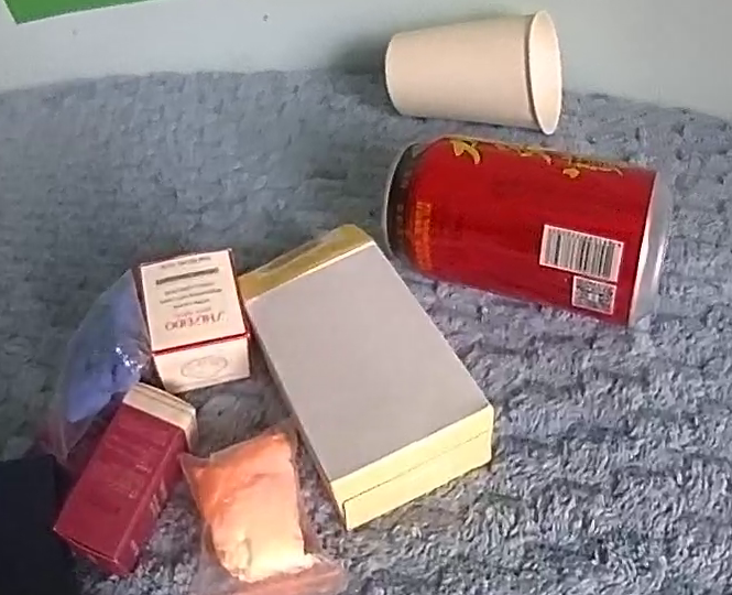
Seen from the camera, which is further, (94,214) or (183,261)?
(94,214)

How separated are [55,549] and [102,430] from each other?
52mm

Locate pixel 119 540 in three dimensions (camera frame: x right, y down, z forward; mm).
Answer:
(-88, 84, 217)

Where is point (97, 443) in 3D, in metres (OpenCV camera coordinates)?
(-0.107, 0.055, 0.249)

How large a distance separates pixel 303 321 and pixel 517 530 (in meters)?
0.111

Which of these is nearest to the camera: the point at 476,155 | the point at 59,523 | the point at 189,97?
the point at 59,523

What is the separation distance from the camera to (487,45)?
33.9 cm

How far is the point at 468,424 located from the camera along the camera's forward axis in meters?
0.220

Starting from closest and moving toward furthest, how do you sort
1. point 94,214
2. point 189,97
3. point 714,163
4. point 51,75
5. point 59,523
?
point 59,523 → point 714,163 → point 94,214 → point 189,97 → point 51,75

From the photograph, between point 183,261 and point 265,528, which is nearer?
point 265,528

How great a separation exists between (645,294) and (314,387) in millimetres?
128

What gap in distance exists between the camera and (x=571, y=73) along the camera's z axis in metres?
0.394

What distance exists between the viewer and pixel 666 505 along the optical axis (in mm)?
216

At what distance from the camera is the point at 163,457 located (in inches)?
9.36

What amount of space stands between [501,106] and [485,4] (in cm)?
8.4

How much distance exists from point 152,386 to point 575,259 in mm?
173

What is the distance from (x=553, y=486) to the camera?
0.230 m

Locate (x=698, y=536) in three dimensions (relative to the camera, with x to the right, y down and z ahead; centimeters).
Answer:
(11.8, 7.8, 20.5)

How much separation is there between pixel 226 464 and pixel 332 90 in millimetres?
288

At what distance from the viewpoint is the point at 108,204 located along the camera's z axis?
1.322 ft

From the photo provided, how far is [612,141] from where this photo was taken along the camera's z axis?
1.177 ft

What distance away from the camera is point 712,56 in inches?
13.46

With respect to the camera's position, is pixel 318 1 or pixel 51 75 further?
pixel 51 75
